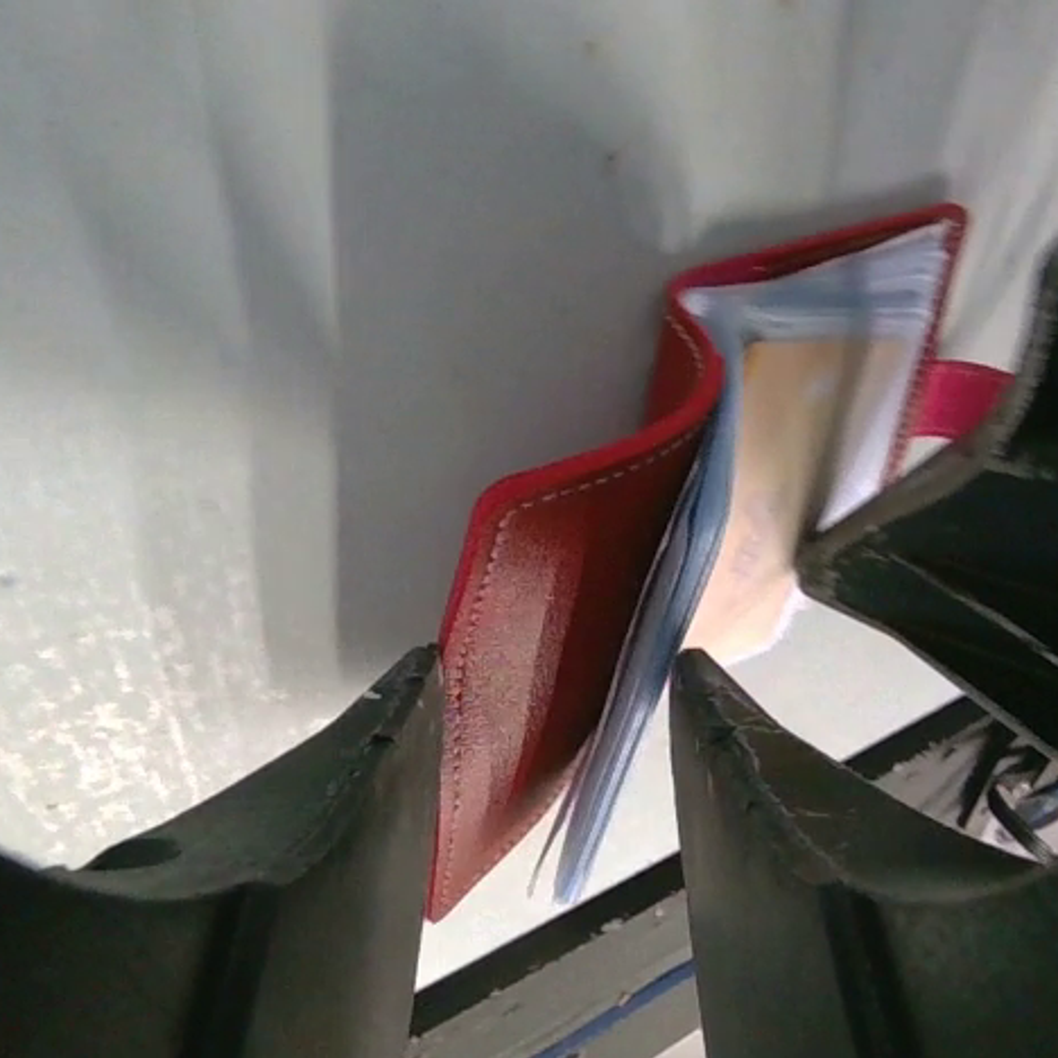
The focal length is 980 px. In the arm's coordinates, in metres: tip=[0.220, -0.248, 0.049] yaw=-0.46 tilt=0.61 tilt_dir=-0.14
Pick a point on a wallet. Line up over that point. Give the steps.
Wallet: at (573, 518)
Spot straight below the gripper: (550, 658)
Offset right in the image ≈ 0.005 m
Offset up in the image ≈ 0.025 m
Image right, in the arm's axes = (cos(yaw), sin(yaw)) = (cos(-0.46), sin(-0.46)) = (0.896, -0.444)
Image up, in the arm's axes = (-sin(yaw), cos(yaw)) = (0.444, 0.896)
Move = offset right × image right + offset up × image up = 0.005 × (0.896, -0.444) + 0.025 × (0.444, 0.896) = (0.016, 0.020) m
Target = tip + move = (0.220, -0.248) + (0.016, 0.020) = (0.236, -0.228) m
Length of the move = √(0.016² + 0.020²) = 0.026 m
Already lined up (within 0.02 m)? 0.026 ≥ 0.02, so no
